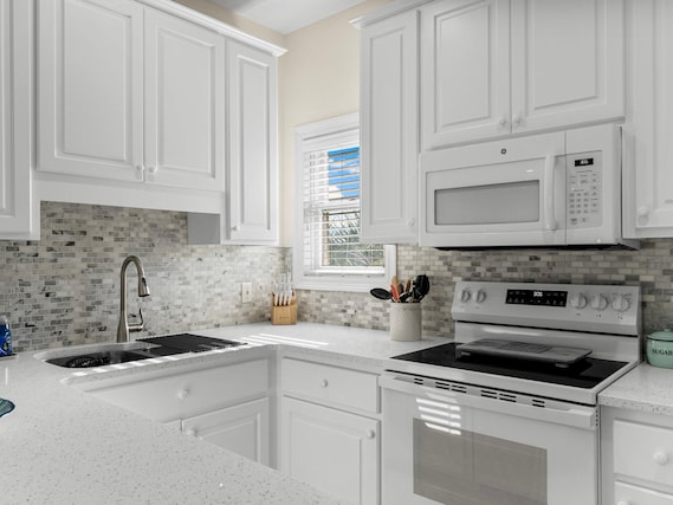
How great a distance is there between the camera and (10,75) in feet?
6.59

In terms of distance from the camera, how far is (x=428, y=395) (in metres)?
1.93

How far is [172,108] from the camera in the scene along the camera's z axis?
8.31 feet

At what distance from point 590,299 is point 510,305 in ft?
1.07

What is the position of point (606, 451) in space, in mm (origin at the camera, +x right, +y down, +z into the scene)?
(816, 601, 1576)

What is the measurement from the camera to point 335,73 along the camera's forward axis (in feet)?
10.4

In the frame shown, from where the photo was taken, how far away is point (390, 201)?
2.48 meters

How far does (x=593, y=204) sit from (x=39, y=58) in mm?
2158

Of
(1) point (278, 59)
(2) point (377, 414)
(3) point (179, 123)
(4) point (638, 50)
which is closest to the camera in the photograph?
(4) point (638, 50)

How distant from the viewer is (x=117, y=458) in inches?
41.1

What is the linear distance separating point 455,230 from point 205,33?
5.30ft

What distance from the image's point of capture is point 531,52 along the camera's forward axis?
2.04 metres

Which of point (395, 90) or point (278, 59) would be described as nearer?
point (395, 90)

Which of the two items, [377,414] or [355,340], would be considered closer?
[377,414]

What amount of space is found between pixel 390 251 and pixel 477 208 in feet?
2.66

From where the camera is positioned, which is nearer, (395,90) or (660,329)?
(660,329)

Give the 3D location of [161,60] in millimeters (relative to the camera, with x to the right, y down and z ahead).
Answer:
(-822, -901, 2495)

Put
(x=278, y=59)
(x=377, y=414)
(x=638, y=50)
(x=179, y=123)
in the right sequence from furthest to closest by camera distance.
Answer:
(x=278, y=59), (x=179, y=123), (x=377, y=414), (x=638, y=50)

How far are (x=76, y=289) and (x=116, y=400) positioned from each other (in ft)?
2.37

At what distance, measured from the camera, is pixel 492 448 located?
5.78ft

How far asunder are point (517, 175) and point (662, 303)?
2.44ft

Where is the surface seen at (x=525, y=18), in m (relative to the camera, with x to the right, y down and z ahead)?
(0.74, -0.92, 2.06)

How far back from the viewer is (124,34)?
92.6 inches
